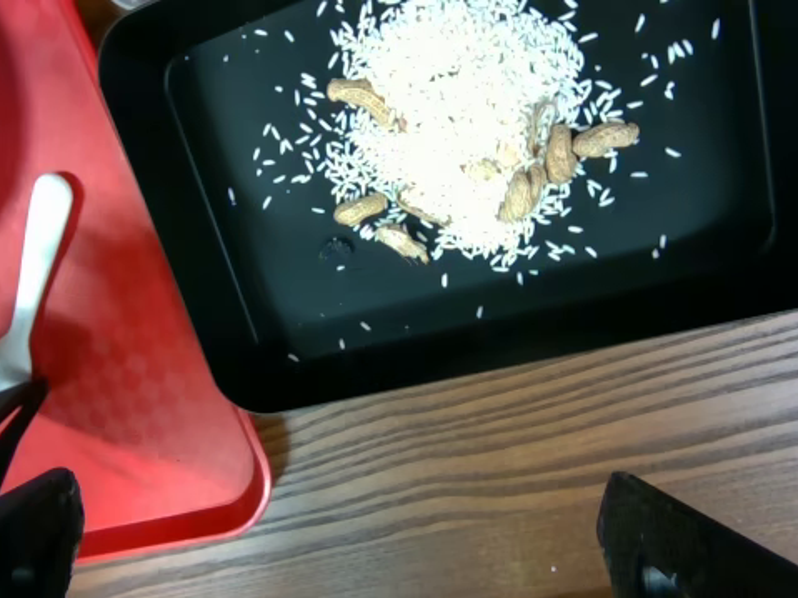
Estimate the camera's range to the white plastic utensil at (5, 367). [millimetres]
324

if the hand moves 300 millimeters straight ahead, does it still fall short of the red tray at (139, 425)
No

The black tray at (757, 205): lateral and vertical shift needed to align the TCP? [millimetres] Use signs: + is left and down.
(-178, -12)

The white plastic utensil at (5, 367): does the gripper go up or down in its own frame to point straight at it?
down

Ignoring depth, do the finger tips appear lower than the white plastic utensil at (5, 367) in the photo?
Yes

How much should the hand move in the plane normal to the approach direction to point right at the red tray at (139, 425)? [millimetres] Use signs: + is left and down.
(122, 133)

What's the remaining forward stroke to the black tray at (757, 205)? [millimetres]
154

